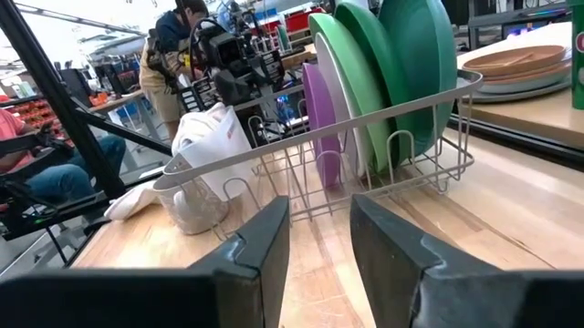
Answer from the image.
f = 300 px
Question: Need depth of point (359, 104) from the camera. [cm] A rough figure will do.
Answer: 32

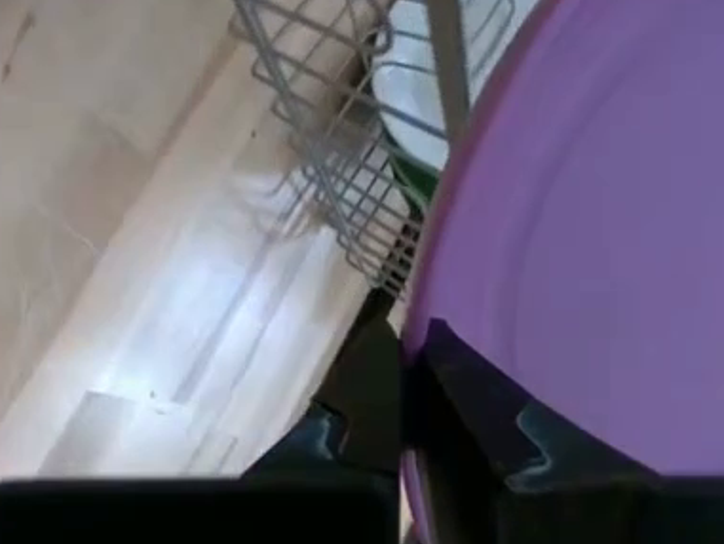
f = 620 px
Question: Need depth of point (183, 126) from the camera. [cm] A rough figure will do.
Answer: 28

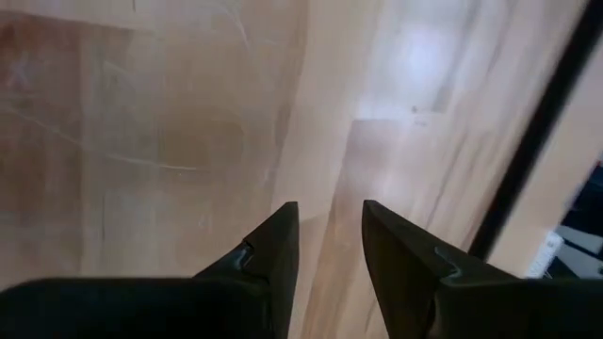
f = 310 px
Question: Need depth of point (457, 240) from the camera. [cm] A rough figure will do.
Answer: 34

